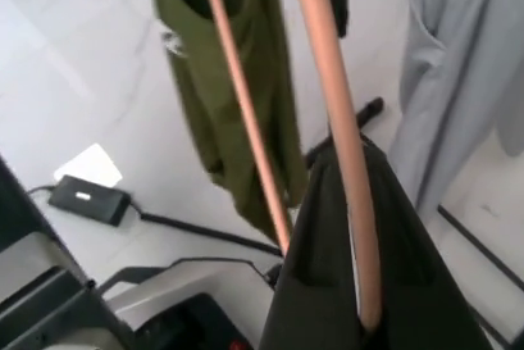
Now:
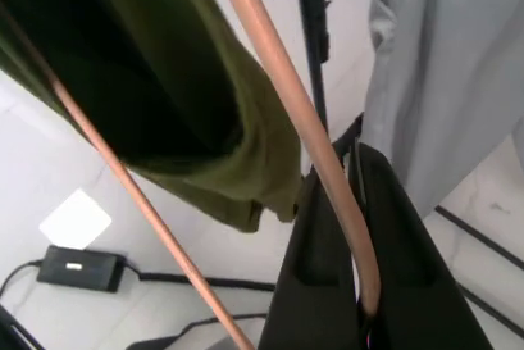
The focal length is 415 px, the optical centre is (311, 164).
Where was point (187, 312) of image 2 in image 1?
[179, 251]
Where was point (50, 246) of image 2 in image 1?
[64, 176]
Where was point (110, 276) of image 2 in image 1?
[115, 210]
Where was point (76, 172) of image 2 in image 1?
[98, 112]
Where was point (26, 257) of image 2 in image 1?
[40, 182]
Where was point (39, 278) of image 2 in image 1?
[49, 202]
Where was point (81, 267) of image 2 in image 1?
[89, 198]
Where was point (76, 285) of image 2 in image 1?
[82, 213]
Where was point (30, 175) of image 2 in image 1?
[55, 108]
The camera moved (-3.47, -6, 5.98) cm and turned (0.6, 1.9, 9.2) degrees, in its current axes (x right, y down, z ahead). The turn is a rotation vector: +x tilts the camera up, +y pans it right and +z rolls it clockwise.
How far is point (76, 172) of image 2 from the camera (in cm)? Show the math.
Match in image 1: (98, 112)
Lens distortion: small
Without the rotation = (98, 112) rotated by (-0.6, -1.9, -9.2) degrees = (75, 152)
Shift in y = 152 - 172 = -20 px
Pixels from centre = 152 - 164 = -12 px
Depth = (focal length · move down - pixels from centre · move ahead) / shift = (415 · (-6) - (-12) · 5.98) / (-20) = (-2490 - (-71.76)) / (-20) = -2418.24 / (-20) = 120.9 cm
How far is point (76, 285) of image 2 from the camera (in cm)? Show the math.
Match in image 1: (82, 213)
Lens distortion: small
Without the rotation = (82, 213) rotated by (-0.6, -1.9, -9.2) degrees = (75, 256)
Shift in y = 256 - 285 = -29 px
Pixels from centre = 256 - 164 = 92 px
Depth = (focal length · move down - pixels from centre · move ahead) / shift = (415 · (-6) - 92 · 5.98) / (-29) = (-2490 - 550.16) / (-29) = -3040.16 / (-29) = 104.8 cm
